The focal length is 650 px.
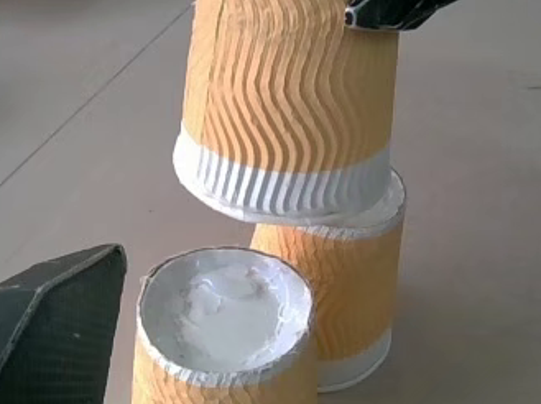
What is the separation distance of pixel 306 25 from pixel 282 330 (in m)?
0.085

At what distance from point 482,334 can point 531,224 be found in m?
0.092

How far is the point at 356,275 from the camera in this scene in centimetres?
23.4

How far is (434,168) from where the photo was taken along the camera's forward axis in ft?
1.283

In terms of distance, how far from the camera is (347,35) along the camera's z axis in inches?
6.97

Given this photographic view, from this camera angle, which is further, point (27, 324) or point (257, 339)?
point (257, 339)

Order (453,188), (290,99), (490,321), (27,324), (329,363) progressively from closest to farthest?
(27,324) < (290,99) < (329,363) < (490,321) < (453,188)

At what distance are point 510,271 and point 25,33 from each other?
36.6 centimetres

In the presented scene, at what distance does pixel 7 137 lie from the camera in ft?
1.267

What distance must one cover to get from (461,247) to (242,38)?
206mm

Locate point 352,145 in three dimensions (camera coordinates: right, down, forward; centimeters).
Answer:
(2.5, -1.7, 19.5)

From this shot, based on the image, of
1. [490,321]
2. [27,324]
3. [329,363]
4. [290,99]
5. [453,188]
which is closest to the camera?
[27,324]

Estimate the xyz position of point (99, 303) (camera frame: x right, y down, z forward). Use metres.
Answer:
(-0.024, 0.014, 0.091)

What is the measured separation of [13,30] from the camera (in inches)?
18.80

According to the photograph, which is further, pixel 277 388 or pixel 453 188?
pixel 453 188

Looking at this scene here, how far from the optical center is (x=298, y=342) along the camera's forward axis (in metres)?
0.185

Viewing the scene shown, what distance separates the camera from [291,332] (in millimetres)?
186

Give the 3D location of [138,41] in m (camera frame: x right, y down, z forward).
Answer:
(-0.094, -0.116, 0.481)

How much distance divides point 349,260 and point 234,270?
50 millimetres

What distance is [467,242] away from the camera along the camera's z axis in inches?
13.51

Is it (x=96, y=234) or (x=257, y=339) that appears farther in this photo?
(x=96, y=234)

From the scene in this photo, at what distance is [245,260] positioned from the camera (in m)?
0.200

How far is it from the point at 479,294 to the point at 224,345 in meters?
0.176
